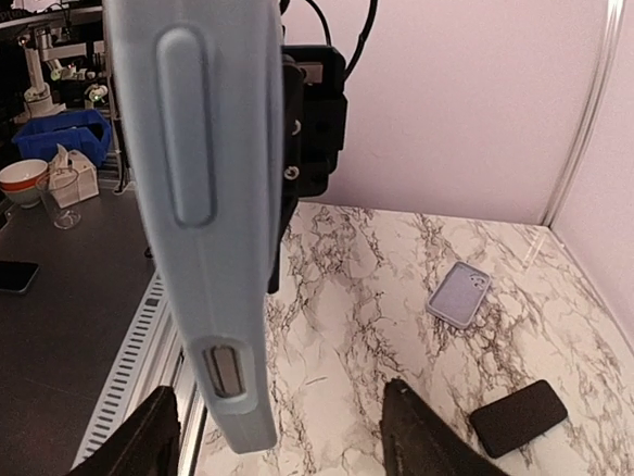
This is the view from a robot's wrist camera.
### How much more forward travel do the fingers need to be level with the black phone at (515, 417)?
About 145mm.

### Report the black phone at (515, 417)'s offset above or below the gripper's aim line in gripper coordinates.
297mm down.

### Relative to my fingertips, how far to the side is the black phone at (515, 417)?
297mm right.

